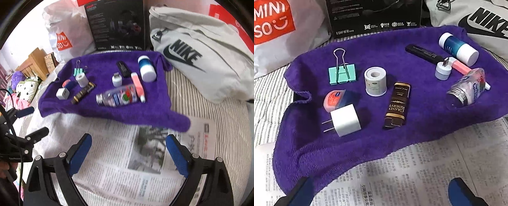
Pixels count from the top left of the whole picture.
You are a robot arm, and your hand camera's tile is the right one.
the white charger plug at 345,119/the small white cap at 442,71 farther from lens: small white cap
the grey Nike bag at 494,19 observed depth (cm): 27.1
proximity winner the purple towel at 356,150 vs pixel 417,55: purple towel at 356,150
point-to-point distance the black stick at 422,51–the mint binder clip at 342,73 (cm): 14.7
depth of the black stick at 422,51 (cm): 29.3
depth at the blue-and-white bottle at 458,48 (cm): 27.5
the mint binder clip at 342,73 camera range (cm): 25.8
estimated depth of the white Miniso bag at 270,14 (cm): 21.5
